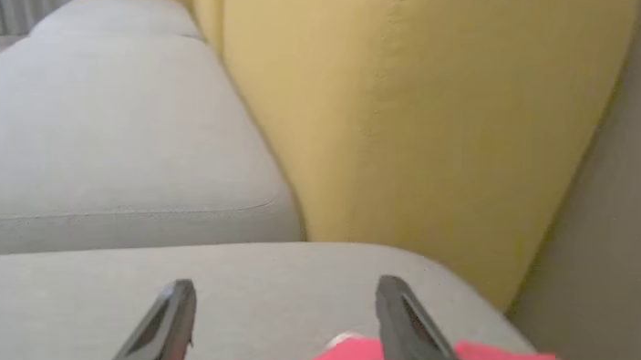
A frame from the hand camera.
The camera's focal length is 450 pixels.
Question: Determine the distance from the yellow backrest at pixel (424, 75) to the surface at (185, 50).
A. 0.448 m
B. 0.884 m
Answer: B.

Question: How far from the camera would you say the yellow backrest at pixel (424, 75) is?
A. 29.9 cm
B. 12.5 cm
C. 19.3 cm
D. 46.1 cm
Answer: D.

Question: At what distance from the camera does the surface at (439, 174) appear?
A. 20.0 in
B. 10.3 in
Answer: A.

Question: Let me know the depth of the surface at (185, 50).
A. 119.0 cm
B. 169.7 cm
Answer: A.

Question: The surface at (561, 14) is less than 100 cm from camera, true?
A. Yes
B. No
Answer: A.

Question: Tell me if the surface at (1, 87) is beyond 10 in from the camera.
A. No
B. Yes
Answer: B.

